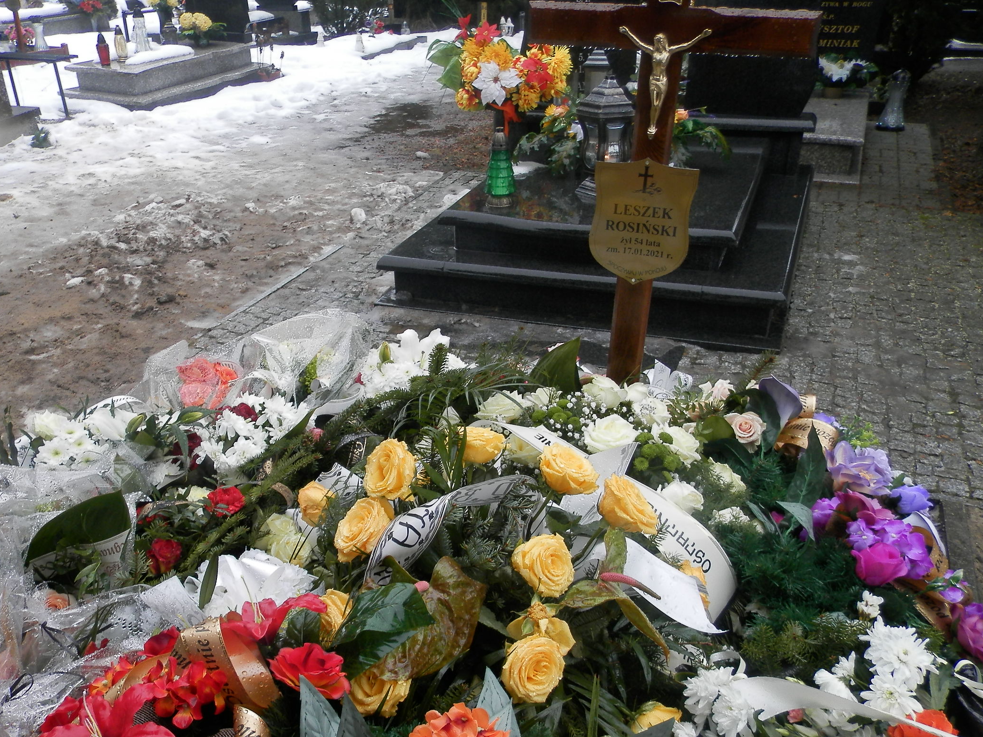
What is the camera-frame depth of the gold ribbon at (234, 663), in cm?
100.0
